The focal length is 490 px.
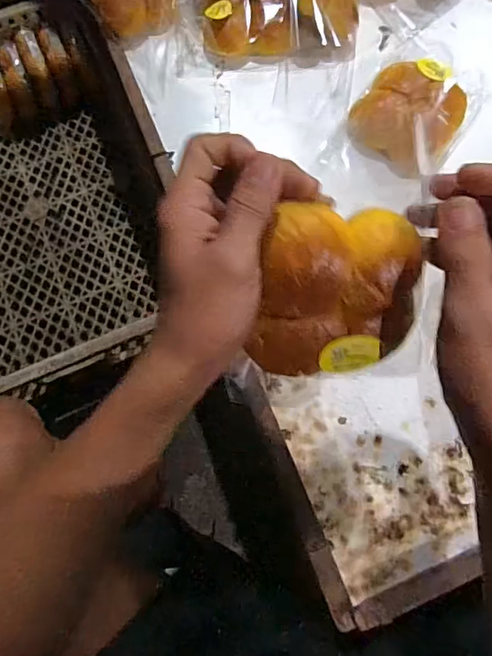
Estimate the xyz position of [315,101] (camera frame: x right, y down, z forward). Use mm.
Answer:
(81, -264, 544)

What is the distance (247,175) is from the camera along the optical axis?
233 mm

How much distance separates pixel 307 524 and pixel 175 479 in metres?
0.127

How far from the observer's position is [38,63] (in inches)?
29.29

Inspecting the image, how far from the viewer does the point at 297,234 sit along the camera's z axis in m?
0.250

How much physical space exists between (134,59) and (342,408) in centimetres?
45.2

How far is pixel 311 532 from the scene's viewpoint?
47.2 cm

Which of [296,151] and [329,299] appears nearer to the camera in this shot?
[329,299]

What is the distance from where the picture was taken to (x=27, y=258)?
789 millimetres

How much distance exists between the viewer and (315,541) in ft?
1.545

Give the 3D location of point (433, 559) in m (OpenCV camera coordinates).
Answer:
(0.160, 0.194, 0.468)

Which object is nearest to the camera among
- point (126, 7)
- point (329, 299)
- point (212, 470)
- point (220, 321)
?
point (220, 321)

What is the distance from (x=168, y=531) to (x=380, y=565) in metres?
0.187

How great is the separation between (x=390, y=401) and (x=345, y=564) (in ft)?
0.478

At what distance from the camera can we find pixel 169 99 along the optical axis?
21.26 inches

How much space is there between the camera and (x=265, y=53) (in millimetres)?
541

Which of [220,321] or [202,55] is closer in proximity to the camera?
[220,321]

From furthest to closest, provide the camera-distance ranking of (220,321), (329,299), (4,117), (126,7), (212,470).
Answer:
(4,117), (126,7), (212,470), (329,299), (220,321)

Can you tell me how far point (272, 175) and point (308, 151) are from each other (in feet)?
1.096

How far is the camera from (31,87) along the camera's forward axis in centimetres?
75.9

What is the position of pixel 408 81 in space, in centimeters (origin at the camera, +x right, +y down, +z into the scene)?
(17.5, -26.6, 50.5)

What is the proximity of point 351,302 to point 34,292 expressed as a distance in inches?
25.59

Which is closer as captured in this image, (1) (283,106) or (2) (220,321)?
(2) (220,321)
